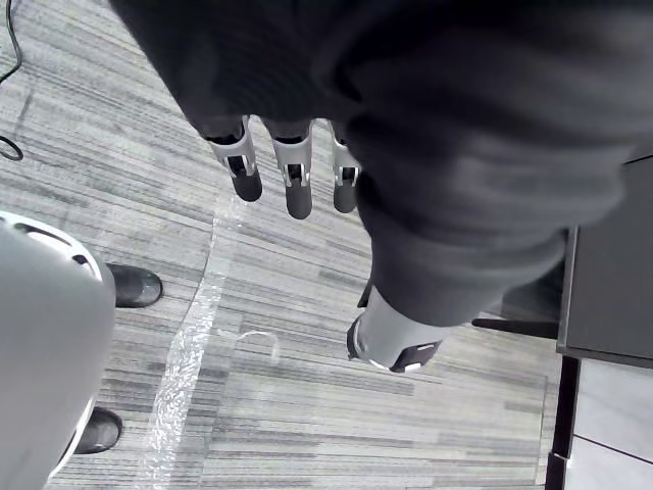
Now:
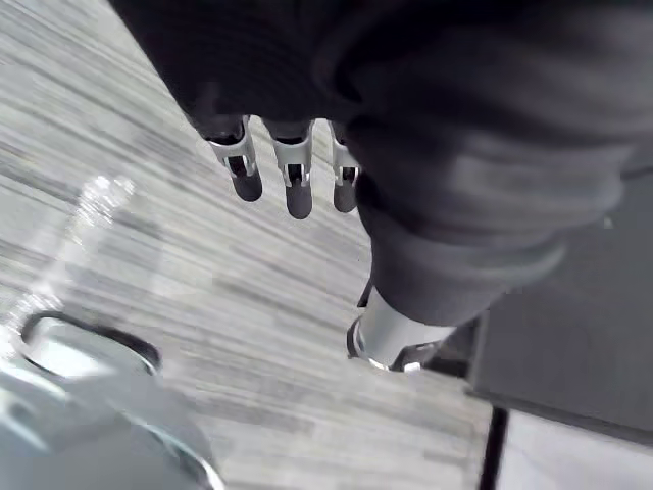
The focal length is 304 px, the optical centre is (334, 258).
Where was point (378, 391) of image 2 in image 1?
[461, 355]
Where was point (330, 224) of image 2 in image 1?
hidden
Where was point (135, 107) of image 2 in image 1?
hidden
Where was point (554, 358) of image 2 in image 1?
[640, 317]
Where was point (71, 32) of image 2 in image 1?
hidden
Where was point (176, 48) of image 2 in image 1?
on the gripper
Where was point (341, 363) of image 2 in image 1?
hidden
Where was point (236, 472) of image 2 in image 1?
[360, 428]
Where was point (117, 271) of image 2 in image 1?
[252, 280]
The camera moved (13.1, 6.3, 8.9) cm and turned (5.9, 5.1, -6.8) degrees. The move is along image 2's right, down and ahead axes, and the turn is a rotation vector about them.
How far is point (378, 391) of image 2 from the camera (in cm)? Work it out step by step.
Same point in image 1: (461, 355)
Lens distortion: small
With the camera's turn undone = (461, 355) rotated by (-5.9, -5.1, 6.8) degrees = (421, 400)
Disparity in x = 421 - 378 = 43 px
Pixels from centre = 421 - 334 = 87 px
Depth = (focal length * move right - pixels from centre * move ahead) / disparity = (304 * 13.1 - 87 * 8.9) / 43 = (3982.4 - 774.3) / 43 = 3208.1 / 43 = 74.6 cm
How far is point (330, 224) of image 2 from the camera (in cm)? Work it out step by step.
Same point in image 1: hidden, so can't triangulate
Estimated depth: about 71.9 cm
